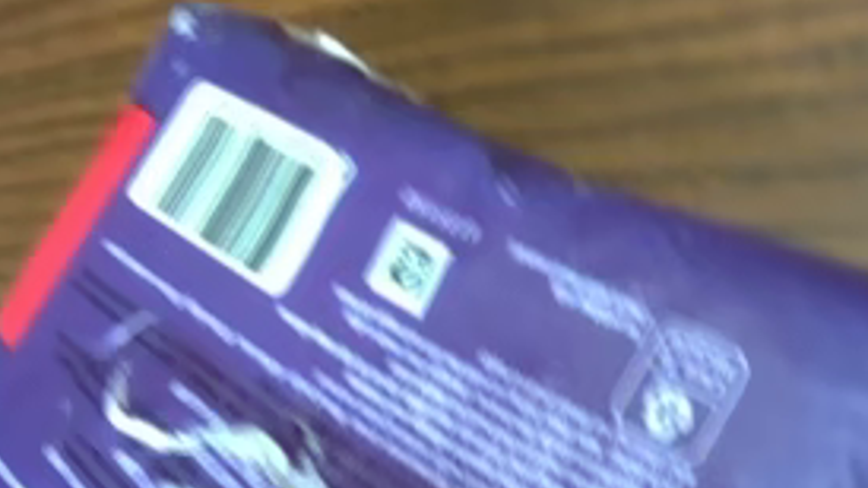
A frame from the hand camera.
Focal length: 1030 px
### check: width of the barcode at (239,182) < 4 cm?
Yes.

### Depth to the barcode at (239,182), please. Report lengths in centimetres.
13.2 cm.

